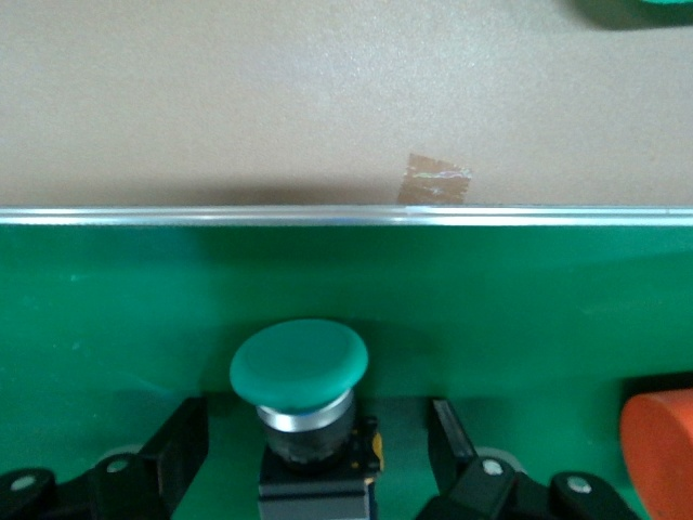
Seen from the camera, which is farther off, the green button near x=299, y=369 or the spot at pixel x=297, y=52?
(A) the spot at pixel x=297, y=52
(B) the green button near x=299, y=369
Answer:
A
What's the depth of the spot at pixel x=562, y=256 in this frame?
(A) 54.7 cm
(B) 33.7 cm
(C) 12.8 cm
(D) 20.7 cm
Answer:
C
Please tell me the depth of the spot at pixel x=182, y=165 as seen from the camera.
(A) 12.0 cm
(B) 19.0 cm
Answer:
B
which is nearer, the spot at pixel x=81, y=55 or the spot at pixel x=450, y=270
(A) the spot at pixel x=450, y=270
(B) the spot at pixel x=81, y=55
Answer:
A
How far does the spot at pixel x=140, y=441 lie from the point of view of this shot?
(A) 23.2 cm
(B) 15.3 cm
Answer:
B
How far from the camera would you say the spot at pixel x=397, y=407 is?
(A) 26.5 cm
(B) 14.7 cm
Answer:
B
